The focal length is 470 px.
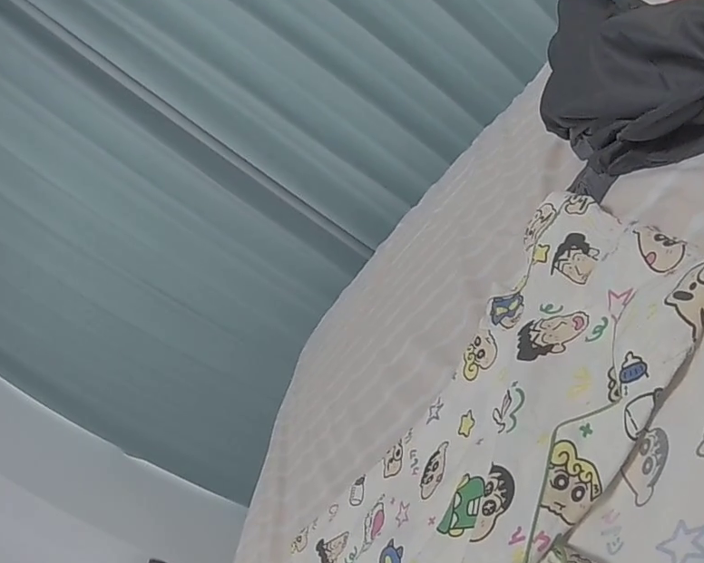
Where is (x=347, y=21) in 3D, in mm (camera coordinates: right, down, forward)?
(-62, -783, 1422)

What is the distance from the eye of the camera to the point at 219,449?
230.5 cm

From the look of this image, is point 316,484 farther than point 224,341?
No

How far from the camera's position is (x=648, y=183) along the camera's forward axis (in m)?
0.352

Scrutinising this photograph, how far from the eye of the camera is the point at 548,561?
19.8 centimetres

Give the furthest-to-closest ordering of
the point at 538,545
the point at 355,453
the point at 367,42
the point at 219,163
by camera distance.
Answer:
the point at 219,163 > the point at 367,42 > the point at 355,453 > the point at 538,545

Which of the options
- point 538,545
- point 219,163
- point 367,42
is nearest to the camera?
point 538,545

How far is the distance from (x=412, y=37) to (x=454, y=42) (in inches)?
5.08

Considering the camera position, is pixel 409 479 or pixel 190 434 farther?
pixel 190 434

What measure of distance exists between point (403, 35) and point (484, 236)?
1.024 metres

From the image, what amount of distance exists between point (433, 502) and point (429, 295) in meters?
0.392

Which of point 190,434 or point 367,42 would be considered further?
point 190,434

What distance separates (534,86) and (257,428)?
1887 mm

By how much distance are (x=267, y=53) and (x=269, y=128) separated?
0.760 feet

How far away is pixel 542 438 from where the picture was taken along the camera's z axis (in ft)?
0.862

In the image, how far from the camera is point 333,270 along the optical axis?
1792 millimetres

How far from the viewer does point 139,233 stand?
1829mm

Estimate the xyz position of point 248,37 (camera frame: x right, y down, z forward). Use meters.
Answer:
(-0.361, -0.745, 1.487)

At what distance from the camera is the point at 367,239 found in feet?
5.650

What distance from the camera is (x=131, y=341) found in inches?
80.62

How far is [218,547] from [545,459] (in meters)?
2.431

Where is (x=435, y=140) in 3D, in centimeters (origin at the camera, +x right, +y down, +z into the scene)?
(24.7, -46.2, 153.1)

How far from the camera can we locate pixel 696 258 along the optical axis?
0.229 meters
